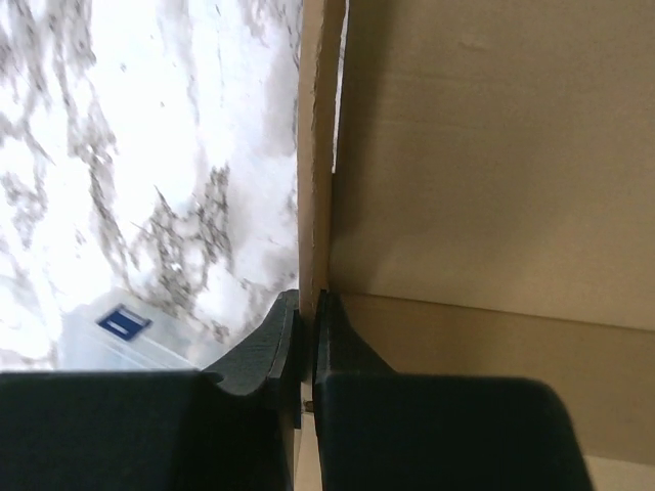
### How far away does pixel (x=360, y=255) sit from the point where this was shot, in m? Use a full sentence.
Pixel (x=360, y=255) has a depth from the camera of 0.176 meters.

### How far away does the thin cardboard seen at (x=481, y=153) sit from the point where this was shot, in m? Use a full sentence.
The thin cardboard seen at (x=481, y=153) has a depth from the camera of 0.147 meters.

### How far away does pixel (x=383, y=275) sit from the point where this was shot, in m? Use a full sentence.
Pixel (x=383, y=275) has a depth from the camera of 0.179 meters.

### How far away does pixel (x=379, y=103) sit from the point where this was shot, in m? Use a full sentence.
Pixel (x=379, y=103) has a depth from the camera of 0.144 meters.

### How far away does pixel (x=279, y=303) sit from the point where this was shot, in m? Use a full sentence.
Pixel (x=279, y=303) has a depth from the camera of 0.126 meters.

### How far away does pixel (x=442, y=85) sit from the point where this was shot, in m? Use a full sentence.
Pixel (x=442, y=85) has a depth from the camera of 0.138 meters.

